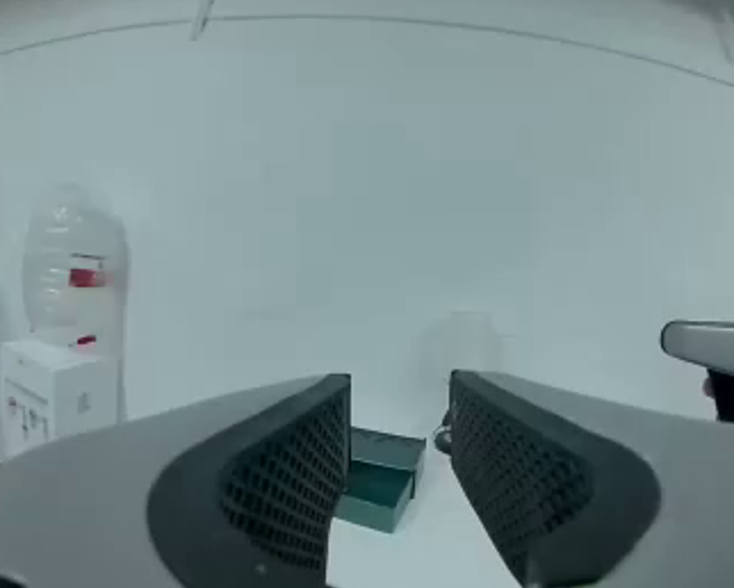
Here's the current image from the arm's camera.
Can you see the box?
Answer:
yep
For this image, is the spot at pixel (425, 354) less than 45 cm away from the camera?
Answer:
nope
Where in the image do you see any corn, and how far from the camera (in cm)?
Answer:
I can't see the corn here.
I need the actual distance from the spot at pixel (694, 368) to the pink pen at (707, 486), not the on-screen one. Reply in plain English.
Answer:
This image doesn't seem to have a pink pen in it.
